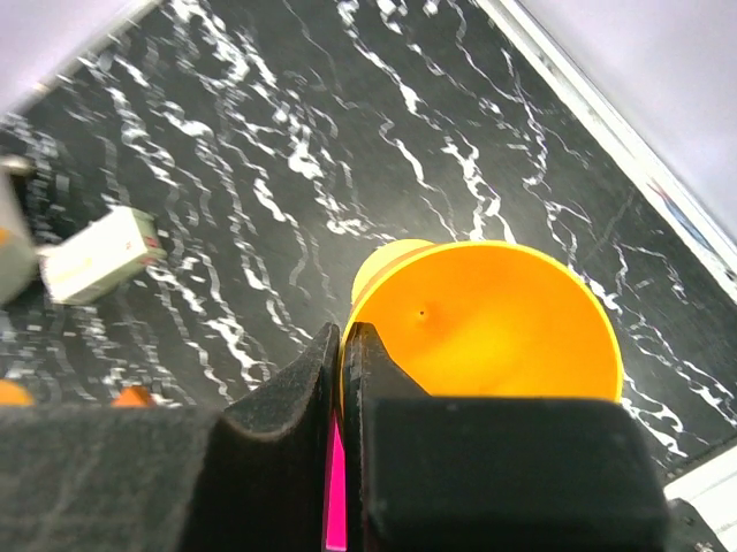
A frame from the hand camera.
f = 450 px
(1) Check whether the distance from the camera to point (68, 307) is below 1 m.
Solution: yep
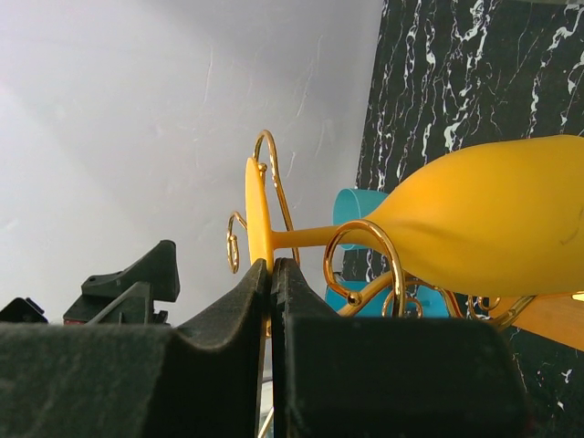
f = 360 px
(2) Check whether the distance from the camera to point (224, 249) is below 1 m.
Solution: yep
